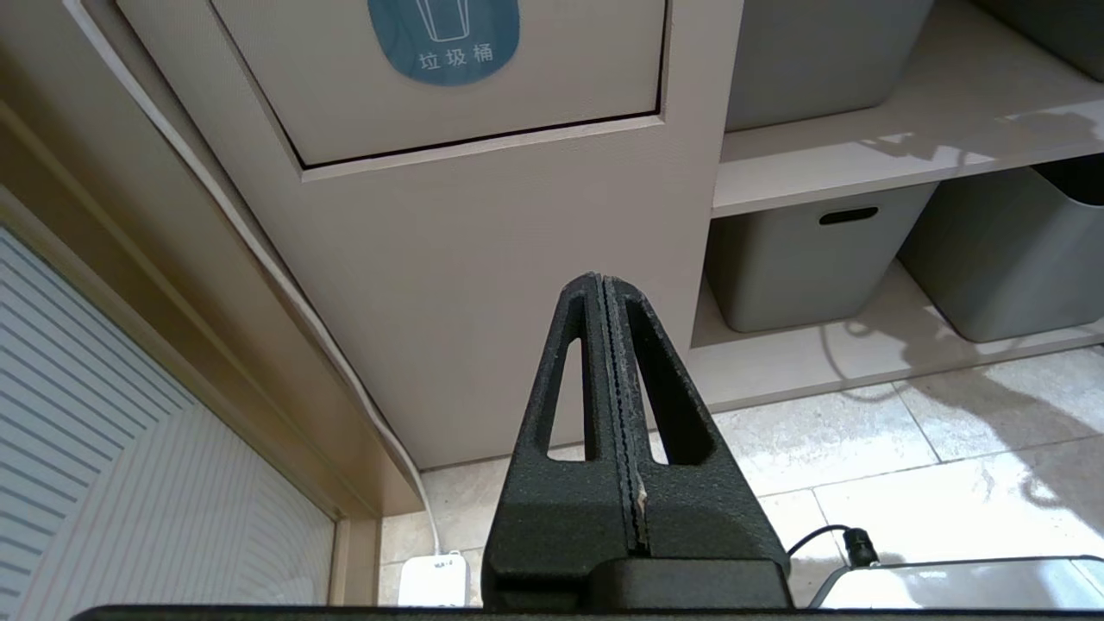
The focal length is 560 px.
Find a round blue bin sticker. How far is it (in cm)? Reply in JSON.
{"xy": [446, 37], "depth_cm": 40.3}
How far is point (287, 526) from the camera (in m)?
0.642
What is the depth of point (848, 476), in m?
0.860
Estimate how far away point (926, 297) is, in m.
1.003
